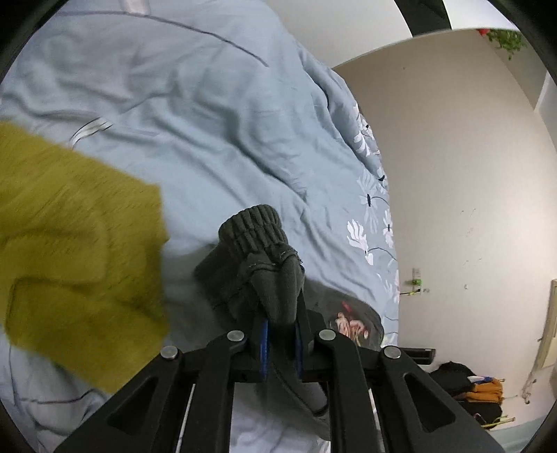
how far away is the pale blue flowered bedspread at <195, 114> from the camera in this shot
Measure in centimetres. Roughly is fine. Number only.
24
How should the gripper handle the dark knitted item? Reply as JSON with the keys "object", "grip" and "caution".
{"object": "dark knitted item", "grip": "pinch a thick fold of the fabric gently but firmly", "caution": "lift slowly so the knit does not snag or stretch"}
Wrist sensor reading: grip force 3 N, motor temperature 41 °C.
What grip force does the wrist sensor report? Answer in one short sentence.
The grip force is 3 N.
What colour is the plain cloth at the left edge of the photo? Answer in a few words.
Mustard yellow
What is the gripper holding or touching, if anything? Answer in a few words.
A dark grey knitted garment or cloth
